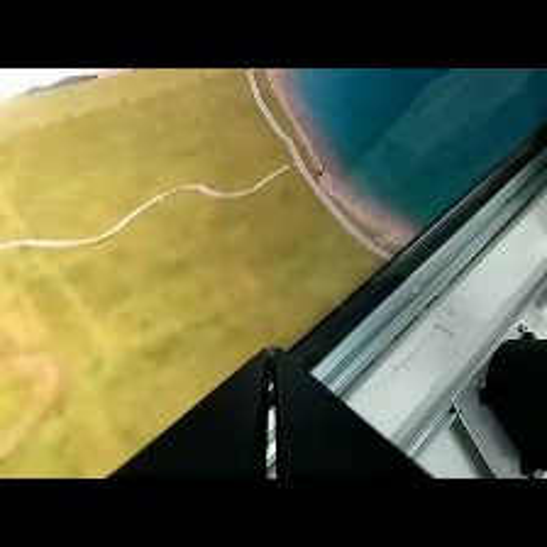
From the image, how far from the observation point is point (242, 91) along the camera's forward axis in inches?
20.81

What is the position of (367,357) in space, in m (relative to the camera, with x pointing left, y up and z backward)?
(-0.111, -0.074, -0.581)

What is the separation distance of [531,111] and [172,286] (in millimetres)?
562

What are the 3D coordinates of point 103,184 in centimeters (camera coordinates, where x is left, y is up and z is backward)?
(11.7, 7.6, -45.3)

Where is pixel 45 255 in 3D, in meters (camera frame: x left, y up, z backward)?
(0.152, 0.020, -0.424)

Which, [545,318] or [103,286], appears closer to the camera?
[103,286]

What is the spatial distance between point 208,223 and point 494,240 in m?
0.382

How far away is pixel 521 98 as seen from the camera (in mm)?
754

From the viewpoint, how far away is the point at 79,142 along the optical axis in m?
0.445

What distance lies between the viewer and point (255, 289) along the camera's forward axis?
51.6cm

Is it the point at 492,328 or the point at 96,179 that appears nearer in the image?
the point at 96,179

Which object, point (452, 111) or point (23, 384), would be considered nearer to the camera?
point (23, 384)

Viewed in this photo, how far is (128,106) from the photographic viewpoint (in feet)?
1.536

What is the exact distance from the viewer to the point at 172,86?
491mm

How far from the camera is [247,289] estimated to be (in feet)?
1.681

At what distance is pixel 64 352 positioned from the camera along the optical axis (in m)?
0.422

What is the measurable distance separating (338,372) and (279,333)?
77mm

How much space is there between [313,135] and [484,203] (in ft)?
0.842

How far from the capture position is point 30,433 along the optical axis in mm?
401

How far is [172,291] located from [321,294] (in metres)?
0.152

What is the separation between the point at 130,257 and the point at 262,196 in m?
0.139
